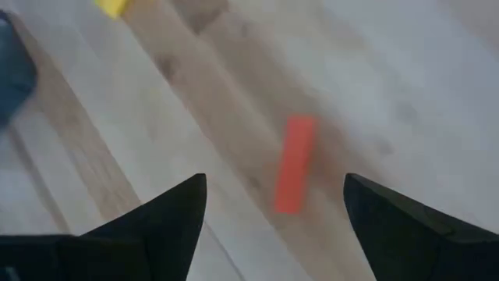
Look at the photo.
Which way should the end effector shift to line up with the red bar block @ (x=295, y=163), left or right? Right
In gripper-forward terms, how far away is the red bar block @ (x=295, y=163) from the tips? ~4.5 centimeters
